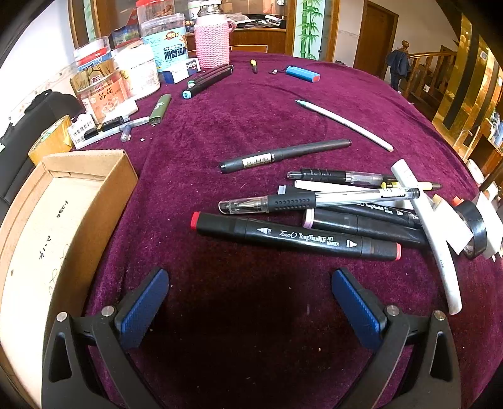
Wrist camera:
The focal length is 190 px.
required jaw opening for the black marker at pixel (x=234, y=229):
13 mm
the black marker at pixel (x=234, y=229) observed depth:
114 mm
the fuzzy purple cloth observed depth:
96 mm
